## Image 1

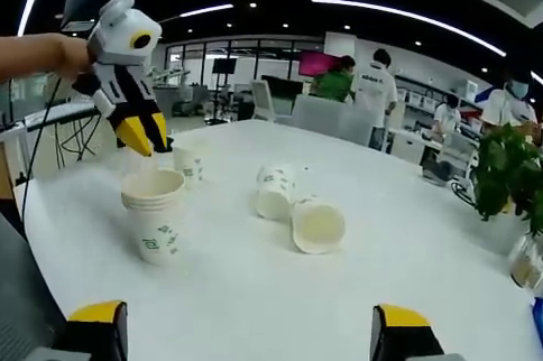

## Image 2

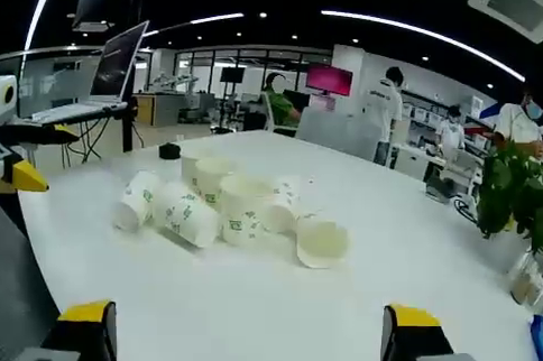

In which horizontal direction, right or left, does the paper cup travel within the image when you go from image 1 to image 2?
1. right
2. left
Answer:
2.
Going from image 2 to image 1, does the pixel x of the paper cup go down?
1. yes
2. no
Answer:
2.
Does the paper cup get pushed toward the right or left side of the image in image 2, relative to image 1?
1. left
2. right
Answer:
1.
